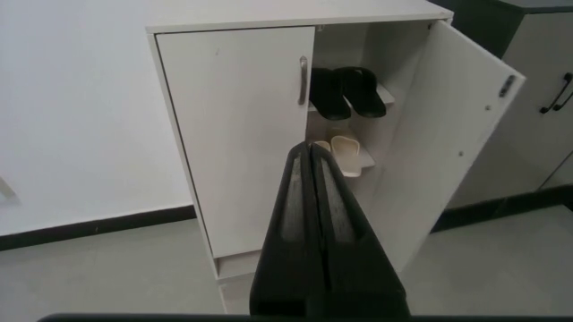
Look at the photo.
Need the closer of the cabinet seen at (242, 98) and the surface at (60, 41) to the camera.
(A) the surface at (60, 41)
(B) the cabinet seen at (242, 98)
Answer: (B) the cabinet seen at (242, 98)
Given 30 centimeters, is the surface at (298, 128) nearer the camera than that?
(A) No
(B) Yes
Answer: (A) No
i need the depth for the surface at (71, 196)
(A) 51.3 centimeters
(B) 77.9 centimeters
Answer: (B) 77.9 centimeters
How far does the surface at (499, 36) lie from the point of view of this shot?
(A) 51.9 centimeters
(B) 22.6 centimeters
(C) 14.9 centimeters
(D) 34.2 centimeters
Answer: (A) 51.9 centimeters
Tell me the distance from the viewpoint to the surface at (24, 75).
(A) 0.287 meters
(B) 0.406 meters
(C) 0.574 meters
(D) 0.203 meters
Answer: (C) 0.574 meters
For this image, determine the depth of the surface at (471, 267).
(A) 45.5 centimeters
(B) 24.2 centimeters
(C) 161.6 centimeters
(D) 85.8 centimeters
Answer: (D) 85.8 centimeters
